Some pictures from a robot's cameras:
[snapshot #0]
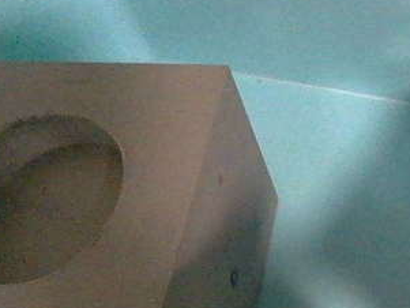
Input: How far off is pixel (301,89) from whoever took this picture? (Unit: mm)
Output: 256 mm
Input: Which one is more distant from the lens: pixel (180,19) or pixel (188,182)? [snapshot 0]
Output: pixel (180,19)
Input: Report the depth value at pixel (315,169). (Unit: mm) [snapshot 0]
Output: 232 mm
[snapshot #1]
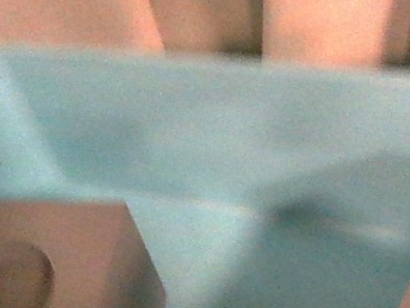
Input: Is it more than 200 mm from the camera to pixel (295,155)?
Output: yes
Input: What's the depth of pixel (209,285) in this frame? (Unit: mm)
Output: 292 mm
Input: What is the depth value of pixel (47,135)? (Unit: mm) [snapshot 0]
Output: 173 mm
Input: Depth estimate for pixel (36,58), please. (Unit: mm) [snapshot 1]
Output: 278 mm
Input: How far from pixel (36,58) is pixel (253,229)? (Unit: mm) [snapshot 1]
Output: 145 mm
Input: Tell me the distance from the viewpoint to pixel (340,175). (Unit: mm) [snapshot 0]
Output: 227 mm
